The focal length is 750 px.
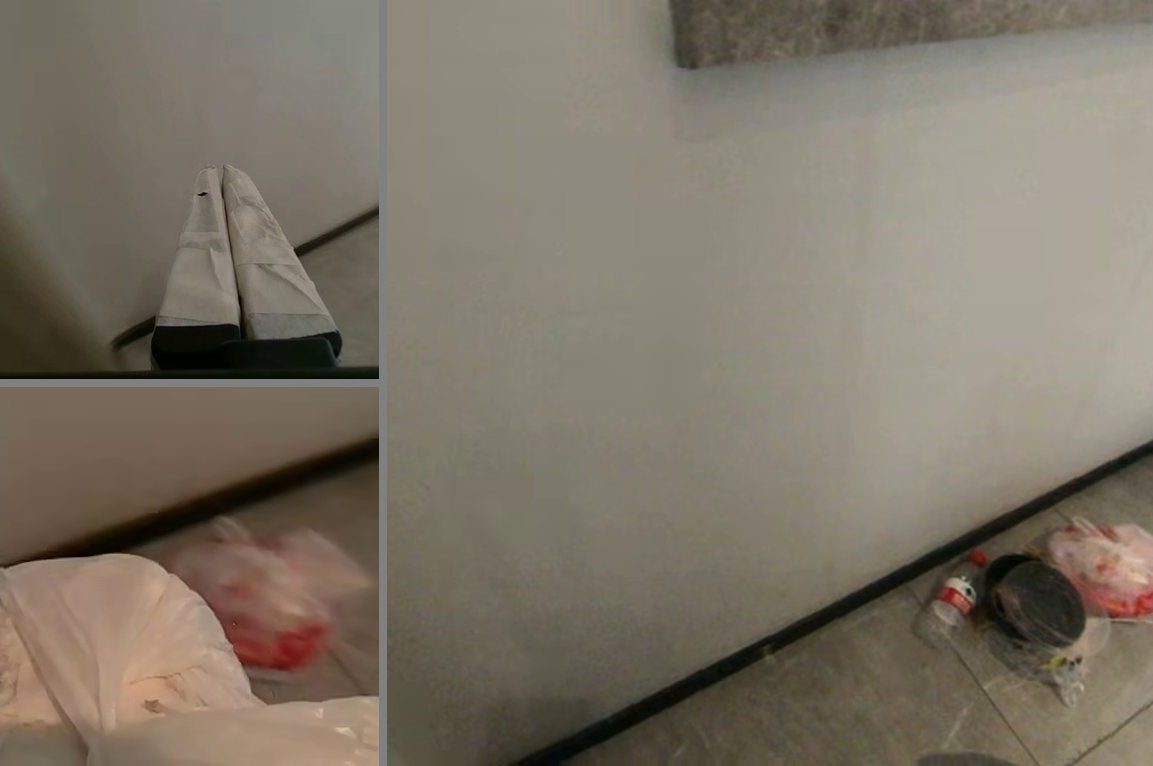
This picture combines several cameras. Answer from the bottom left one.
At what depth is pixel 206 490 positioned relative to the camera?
3.497ft

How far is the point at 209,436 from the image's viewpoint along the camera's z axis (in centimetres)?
97.9

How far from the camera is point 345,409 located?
111.2cm

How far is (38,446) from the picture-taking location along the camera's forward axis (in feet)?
2.672

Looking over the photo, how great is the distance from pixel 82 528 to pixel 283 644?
0.947 ft

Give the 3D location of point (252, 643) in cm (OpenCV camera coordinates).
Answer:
(6.5, 7.5, 87.1)

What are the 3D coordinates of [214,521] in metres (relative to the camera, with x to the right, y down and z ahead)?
(0.027, -0.074, 1.078)

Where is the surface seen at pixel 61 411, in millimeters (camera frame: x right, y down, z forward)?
(-137, -175, 800)

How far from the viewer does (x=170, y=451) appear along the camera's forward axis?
956mm

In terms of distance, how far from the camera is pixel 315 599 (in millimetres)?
956

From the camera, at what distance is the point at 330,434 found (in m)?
1.139

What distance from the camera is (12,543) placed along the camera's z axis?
903 mm

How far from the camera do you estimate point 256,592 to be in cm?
88.7
